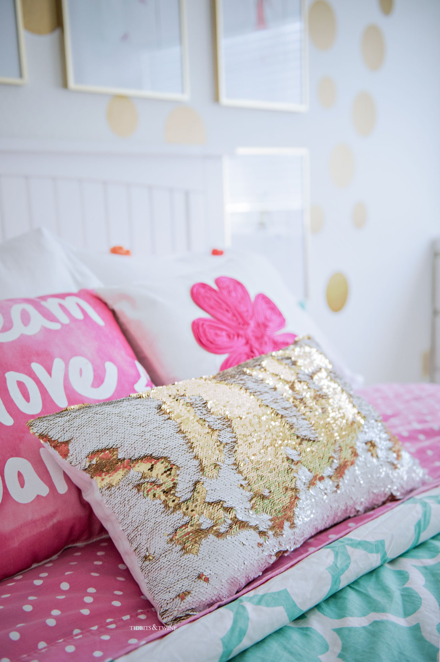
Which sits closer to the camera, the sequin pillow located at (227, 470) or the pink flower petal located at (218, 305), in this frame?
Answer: Between the sequin pillow located at (227, 470) and the pink flower petal located at (218, 305), the one more in the foreground is the sequin pillow.
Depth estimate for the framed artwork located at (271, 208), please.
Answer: The range from the camera to the framed artwork located at (271, 208) is 1991 mm.
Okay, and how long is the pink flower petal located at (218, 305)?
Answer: The true length of the pink flower petal located at (218, 305), not its pixel size, is 115 mm.
